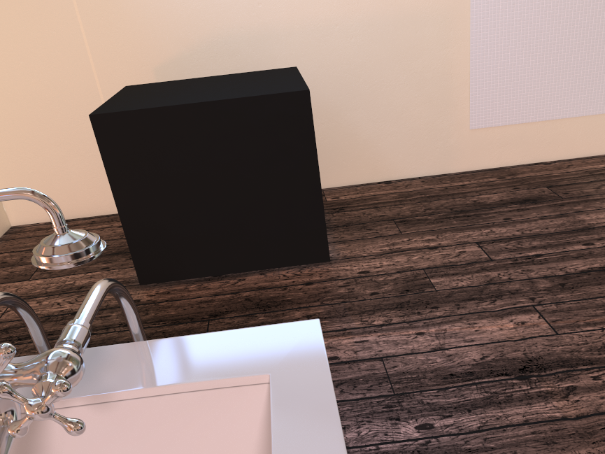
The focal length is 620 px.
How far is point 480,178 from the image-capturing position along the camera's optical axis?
146 inches

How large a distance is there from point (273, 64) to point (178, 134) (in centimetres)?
119

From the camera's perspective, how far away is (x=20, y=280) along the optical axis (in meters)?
3.00

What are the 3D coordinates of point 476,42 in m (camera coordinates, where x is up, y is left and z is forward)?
(1.05, -0.99, 3.57)

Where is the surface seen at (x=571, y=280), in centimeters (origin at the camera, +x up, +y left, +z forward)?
(-21, -106, 241)

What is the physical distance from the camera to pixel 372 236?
3.05 metres

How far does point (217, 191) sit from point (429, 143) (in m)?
1.64

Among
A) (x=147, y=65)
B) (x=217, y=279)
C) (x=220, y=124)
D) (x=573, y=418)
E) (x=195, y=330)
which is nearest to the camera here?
(x=573, y=418)

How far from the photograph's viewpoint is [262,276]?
275cm

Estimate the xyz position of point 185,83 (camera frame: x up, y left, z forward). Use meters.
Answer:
(0.69, 0.56, 3.07)

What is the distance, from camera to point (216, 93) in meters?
2.67

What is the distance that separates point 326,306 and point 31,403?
73.3 inches

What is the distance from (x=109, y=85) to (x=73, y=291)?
4.21 feet

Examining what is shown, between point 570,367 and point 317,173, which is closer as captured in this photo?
point 570,367

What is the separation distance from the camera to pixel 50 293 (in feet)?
9.27

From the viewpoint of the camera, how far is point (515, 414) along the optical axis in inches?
67.7

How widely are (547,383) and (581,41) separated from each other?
2.51 metres

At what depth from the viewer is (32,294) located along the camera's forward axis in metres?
2.83

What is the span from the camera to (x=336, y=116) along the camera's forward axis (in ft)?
12.1

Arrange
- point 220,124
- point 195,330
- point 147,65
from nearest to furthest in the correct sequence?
point 195,330 < point 220,124 < point 147,65

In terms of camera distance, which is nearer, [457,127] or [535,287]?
[535,287]

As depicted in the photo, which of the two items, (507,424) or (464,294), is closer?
(507,424)

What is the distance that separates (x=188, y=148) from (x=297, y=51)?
1251mm
